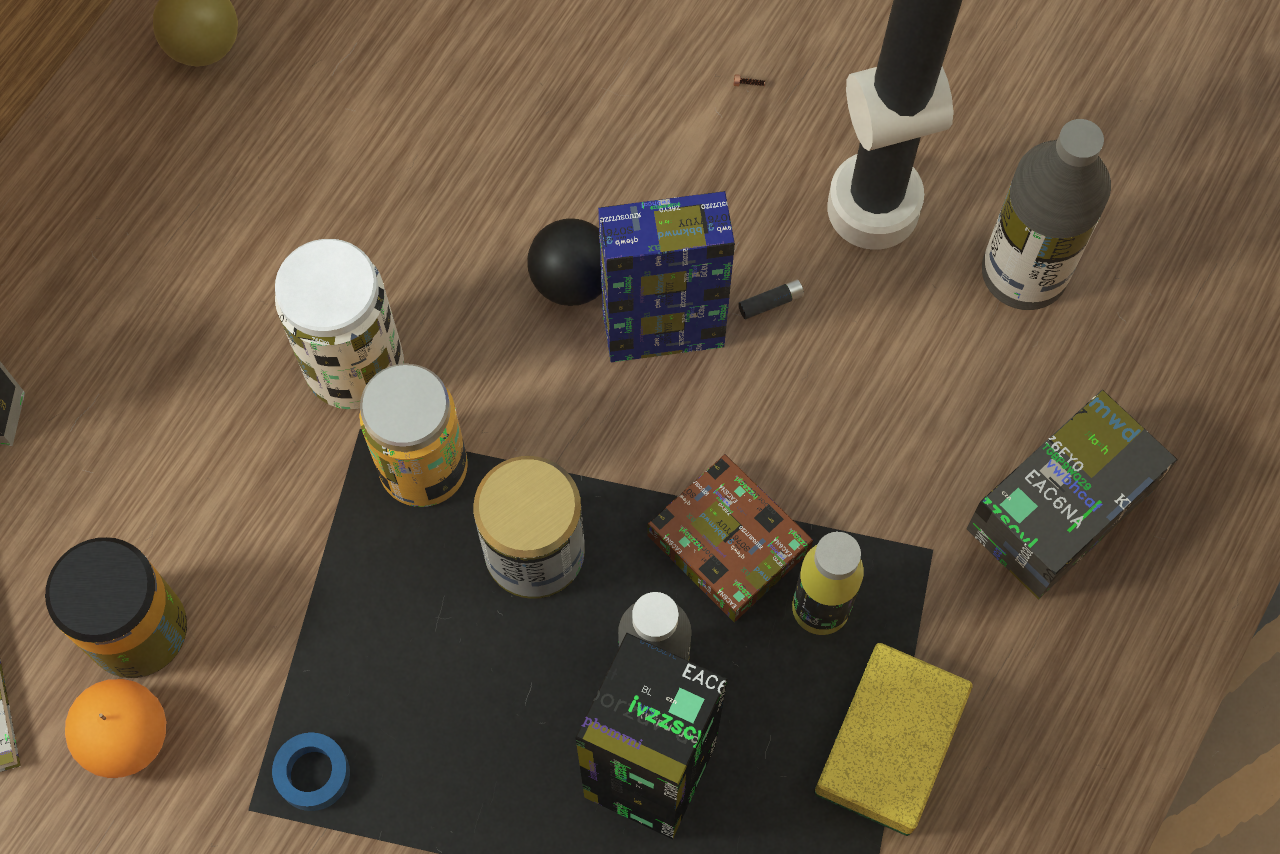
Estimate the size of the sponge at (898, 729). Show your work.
Real size ≈ 11.7 cm
Edges: (862, 816), (926, 663)
Size in pixels = sqrt((926 - 862)^2 + (816 - 663)^2) = 166 px
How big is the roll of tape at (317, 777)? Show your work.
Real size ≈ 5.5 cm
Edges: (283, 744), (338, 798)
Size in pixels = sqrt((338 - 283)^2 + (798 - 744)^2) = 77 px
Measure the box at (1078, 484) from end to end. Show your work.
Real size ≈ 14.1 cm
Edges: (998, 560), (1140, 426)
Size in pixels = sqrt((1140 - 998)^2 + (560 - 426)^2) = 195 px
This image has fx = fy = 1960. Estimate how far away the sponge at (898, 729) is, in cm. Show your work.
Distance from the camera = focal length * real size / size in pixels = 1960 * 11.7 / 166 = 138.1 cm
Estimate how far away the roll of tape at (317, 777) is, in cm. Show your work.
Distance from the camera = focal length * real size / size in pixels = 1960 * 5.5 / 77 = 140.0 cm
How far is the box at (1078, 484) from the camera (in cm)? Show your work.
Distance from the camera = focal length * real size / size in pixels = 1960 * 14.1 / 195 = 141.7 cm
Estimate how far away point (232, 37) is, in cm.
156.7
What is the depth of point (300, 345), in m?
1.384
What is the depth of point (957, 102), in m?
1.584
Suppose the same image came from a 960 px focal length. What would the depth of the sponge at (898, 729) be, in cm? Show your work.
Distance from the camera = focal length * real size / size in pixels = 960 * 11.7 / 166 = 67.7 cm
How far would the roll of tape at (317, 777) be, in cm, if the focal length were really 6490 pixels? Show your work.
Distance from the camera = focal length * real size / size in pixels = 6490 * 5.5 / 77 = 463.6 cm
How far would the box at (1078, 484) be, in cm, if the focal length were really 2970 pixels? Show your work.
Distance from the camera = focal length * real size / size in pixels = 2970 * 14.1 / 195 = 214.8 cm
